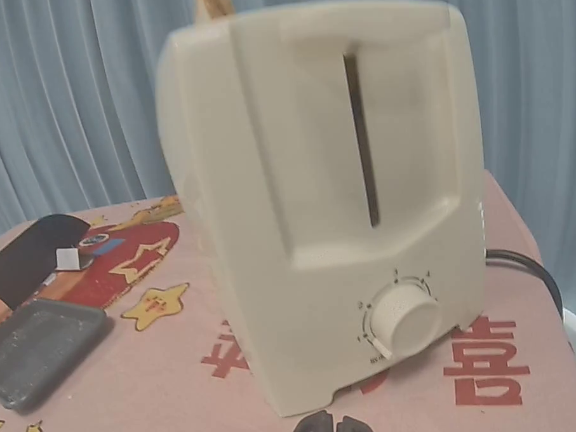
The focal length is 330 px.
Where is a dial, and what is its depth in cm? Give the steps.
Position in the image: (401, 319)
Edge pixels: (372, 340), (434, 298)
Apparent size = sqrt((434 - 372)^2 + (340 - 298)^2) = 75 px
Actual size: about 3.1 cm
Depth = focal length * actual size / apparent size = 330 * 3.1 / 75 = 13.6 cm
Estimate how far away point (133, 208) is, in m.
0.537
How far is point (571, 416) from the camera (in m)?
0.118
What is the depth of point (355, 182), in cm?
11.1
